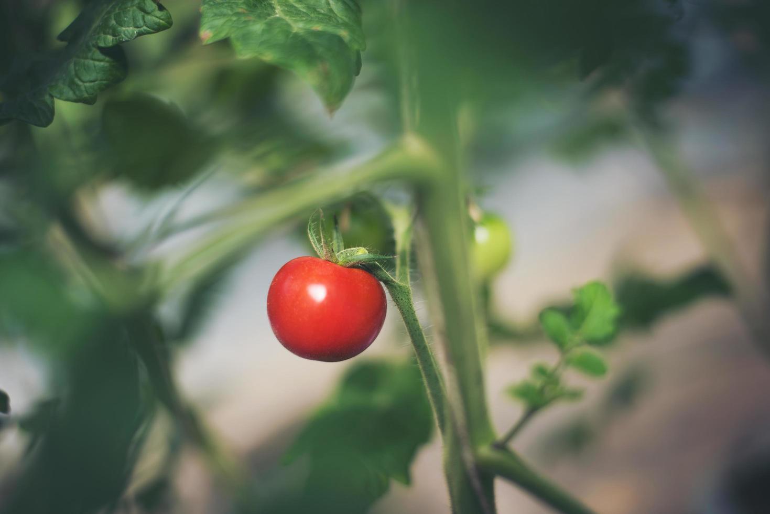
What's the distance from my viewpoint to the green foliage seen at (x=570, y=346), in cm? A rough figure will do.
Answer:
approximately 19 cm
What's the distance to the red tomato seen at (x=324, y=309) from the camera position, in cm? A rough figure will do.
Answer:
approximately 17 cm
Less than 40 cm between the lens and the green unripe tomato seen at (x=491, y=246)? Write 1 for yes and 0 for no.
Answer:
1
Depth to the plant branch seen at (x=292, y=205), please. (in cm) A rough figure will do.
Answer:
approximately 17 cm
